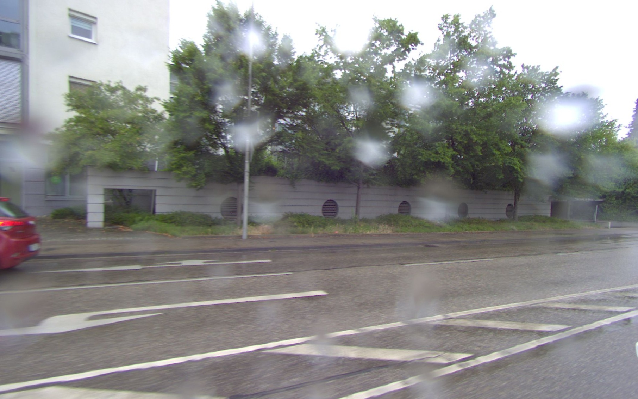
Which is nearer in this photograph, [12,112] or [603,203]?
[12,112]

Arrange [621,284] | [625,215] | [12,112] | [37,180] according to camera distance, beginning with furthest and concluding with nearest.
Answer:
[625,215]
[37,180]
[12,112]
[621,284]

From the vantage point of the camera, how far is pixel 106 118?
14.3m

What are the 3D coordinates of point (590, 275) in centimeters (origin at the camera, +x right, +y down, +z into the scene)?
(595, 161, 759)

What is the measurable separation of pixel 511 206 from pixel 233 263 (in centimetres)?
1741

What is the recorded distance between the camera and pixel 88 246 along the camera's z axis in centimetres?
901

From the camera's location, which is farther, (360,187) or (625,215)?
(625,215)

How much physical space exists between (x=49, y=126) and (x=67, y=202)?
3.11 m

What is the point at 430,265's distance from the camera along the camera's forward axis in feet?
26.8

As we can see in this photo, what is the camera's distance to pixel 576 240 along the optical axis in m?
14.4

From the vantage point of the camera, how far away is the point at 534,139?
1894cm

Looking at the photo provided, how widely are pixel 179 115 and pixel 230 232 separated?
4029 millimetres

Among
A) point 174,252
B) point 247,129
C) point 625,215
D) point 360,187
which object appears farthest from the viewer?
point 625,215

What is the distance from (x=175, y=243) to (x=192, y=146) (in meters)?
3.91

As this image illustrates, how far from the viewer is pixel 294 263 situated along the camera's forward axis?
16516 mm

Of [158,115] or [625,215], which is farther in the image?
[625,215]

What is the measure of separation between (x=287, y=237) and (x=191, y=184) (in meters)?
3.72

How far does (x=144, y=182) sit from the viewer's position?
1336cm

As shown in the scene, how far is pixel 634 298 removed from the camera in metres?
5.87

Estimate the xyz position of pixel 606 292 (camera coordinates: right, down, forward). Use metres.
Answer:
(5.17, 1.60, 6.24)

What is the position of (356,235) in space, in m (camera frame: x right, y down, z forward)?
(1.42, 1.33, 13.26)

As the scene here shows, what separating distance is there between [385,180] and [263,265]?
7989mm

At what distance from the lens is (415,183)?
20.3m
